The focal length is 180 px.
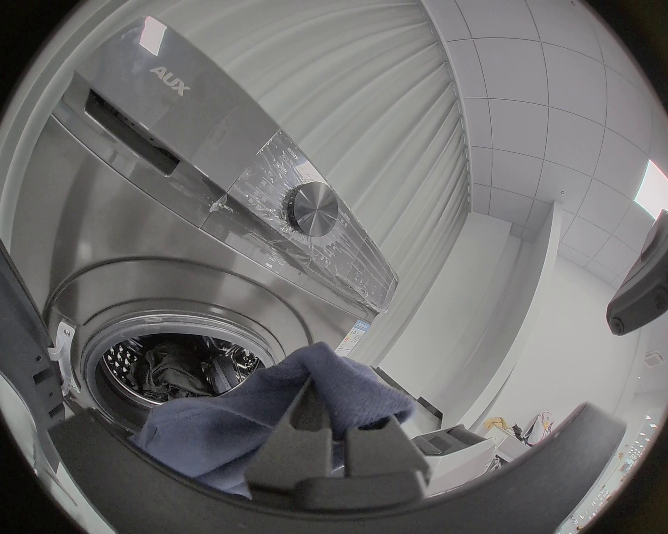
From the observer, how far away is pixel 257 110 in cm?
12.2

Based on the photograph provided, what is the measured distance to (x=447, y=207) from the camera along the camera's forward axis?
1.725 meters

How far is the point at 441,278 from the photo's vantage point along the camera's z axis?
235.5cm

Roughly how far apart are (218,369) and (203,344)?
9.3cm

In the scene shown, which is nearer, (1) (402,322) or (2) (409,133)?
(2) (409,133)

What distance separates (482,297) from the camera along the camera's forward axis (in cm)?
198.4

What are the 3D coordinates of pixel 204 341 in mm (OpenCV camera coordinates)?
(-402, 233, 456)

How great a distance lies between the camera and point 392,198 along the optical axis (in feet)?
3.657

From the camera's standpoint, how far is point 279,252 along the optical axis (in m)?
0.189

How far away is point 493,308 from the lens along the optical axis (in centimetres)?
187.0

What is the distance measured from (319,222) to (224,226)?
95 millimetres

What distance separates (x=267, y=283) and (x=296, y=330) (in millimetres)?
108

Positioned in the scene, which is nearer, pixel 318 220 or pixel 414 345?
pixel 318 220

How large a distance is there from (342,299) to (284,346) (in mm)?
121

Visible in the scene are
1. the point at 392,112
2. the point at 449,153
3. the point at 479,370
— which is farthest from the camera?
the point at 479,370

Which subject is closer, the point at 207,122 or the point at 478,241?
the point at 207,122

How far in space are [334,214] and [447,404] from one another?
2812 millimetres

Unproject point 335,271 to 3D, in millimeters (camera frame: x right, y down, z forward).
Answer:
(2, 7, 246)

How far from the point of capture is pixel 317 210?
183 millimetres

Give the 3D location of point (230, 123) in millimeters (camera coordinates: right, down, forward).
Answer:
(-86, -119, 112)

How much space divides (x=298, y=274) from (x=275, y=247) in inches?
1.91

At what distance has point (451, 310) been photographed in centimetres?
214.4

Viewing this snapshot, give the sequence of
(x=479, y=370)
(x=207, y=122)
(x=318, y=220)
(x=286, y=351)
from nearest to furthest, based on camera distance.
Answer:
(x=207, y=122), (x=318, y=220), (x=286, y=351), (x=479, y=370)
